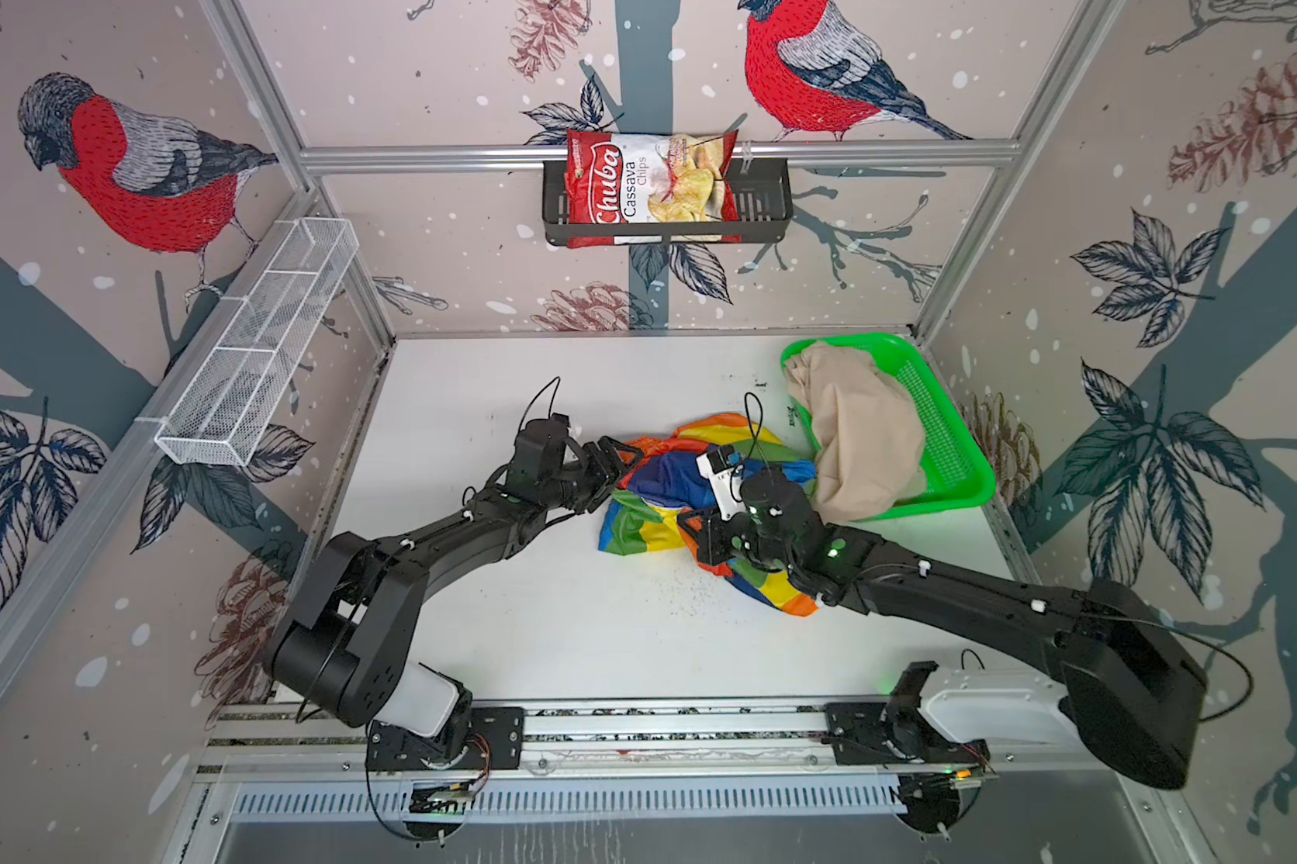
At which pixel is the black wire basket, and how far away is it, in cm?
(761, 191), 98.0 cm
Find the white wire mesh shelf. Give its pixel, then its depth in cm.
(257, 334), 81.0 cm
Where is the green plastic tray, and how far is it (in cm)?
(955, 473), 96.4 cm
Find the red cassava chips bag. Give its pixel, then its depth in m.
(643, 195), 0.911 m
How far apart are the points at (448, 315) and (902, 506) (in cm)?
97.0
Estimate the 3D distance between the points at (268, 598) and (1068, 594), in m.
1.024
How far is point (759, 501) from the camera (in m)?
0.628
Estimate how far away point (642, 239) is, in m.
0.928
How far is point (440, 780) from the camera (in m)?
0.720
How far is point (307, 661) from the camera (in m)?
0.440
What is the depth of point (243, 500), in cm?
83.6
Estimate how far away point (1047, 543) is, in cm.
92.4
